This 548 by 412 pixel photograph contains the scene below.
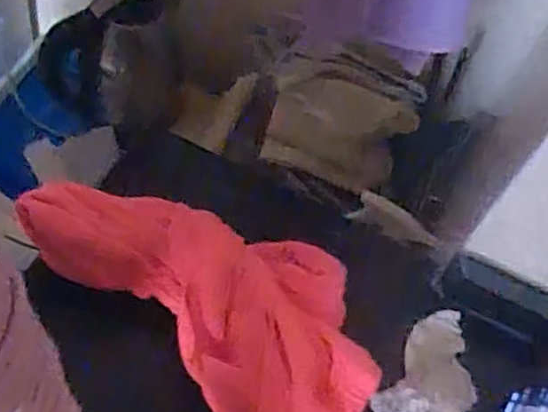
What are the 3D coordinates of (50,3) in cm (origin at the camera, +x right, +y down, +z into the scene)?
(-35.2, -31.7, 107.5)

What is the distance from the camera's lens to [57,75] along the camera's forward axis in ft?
3.251

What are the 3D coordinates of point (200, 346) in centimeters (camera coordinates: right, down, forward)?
(-5.2, 9.9, 49.0)

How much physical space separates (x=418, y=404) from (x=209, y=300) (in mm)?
167

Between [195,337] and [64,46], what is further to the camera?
[64,46]

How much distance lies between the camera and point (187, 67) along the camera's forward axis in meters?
0.946

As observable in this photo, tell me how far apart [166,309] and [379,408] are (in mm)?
174

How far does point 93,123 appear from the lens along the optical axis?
1009 mm

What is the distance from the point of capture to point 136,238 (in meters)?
0.523

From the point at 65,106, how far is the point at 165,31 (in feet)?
0.676

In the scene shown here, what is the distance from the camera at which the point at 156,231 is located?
527mm

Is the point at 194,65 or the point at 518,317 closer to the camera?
the point at 518,317

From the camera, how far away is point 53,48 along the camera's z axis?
969 millimetres

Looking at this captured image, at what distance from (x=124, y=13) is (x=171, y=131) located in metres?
0.172

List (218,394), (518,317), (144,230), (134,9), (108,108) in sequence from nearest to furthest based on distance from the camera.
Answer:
1. (218,394)
2. (144,230)
3. (518,317)
4. (134,9)
5. (108,108)

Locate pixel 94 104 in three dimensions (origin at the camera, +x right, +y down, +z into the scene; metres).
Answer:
(-0.261, -0.148, 0.995)

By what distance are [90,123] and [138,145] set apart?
0.254ft

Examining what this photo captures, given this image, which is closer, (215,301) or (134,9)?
(215,301)

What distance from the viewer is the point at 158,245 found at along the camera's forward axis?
52.4cm

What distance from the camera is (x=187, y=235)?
21.03 inches

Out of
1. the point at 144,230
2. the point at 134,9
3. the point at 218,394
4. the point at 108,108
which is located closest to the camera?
the point at 218,394

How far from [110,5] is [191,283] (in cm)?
51.5

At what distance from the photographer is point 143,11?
0.892 m
